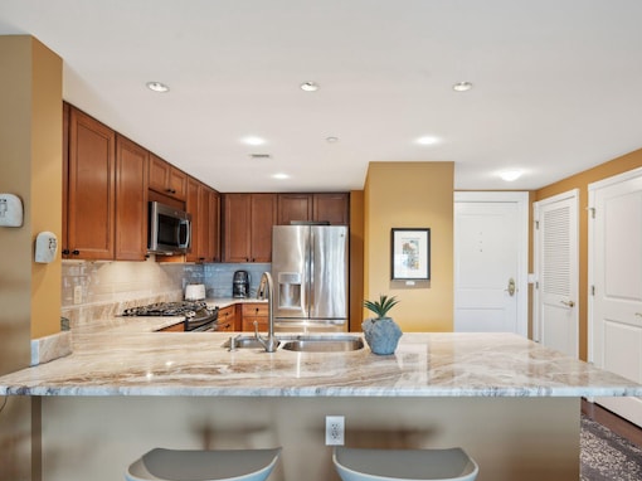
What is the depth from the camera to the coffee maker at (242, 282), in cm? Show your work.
Edges: (241, 269), (241, 298)
Real size parallel to the image plane ~ 37.8 cm
Size in pixels = 298 - 269 = 29 px
Focal length ~ 400 px
Depth = focal length * real size / size in pixels = 400 * 37.8 / 29 = 521.4 cm
